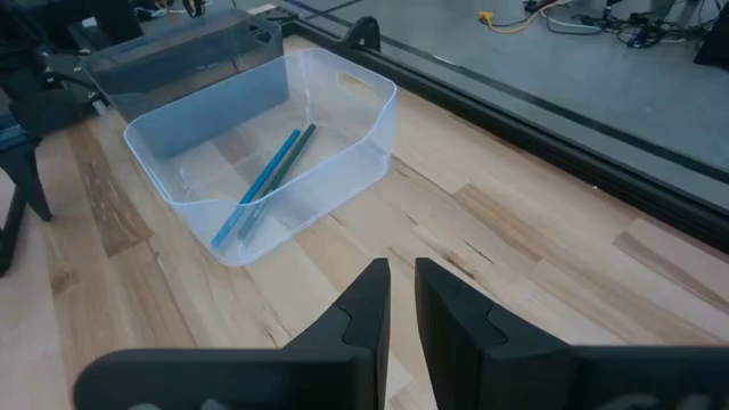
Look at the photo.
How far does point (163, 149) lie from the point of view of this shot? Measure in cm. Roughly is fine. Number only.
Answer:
35
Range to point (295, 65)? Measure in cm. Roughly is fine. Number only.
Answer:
38
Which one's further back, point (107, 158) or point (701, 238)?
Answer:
point (107, 158)
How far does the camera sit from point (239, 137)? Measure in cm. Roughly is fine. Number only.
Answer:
41
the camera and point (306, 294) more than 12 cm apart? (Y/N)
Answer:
Y
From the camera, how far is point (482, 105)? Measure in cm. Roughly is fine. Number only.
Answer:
39
